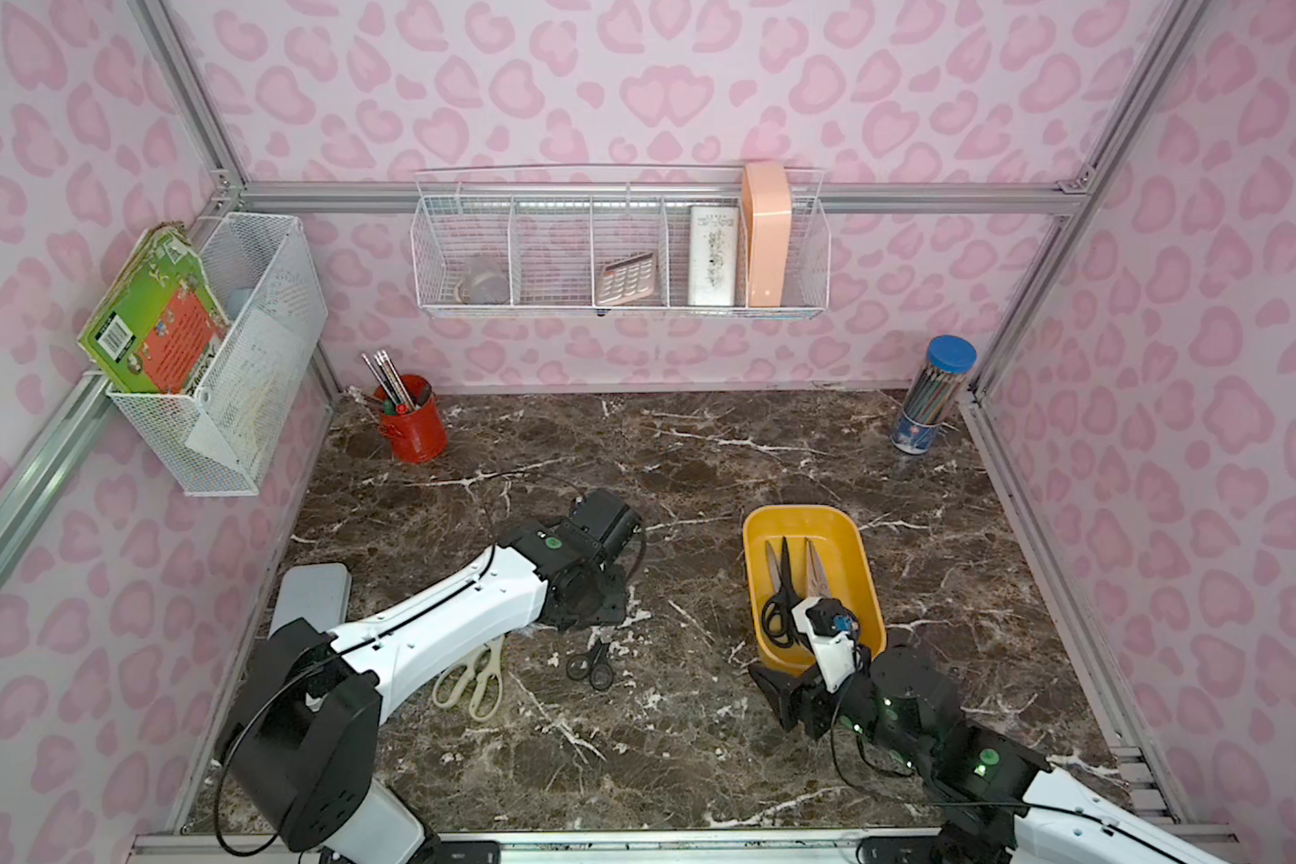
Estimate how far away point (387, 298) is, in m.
1.126
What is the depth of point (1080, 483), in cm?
103.4
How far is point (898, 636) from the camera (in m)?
0.932
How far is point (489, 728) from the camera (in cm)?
85.7
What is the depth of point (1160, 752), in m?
0.877
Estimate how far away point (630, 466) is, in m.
1.130
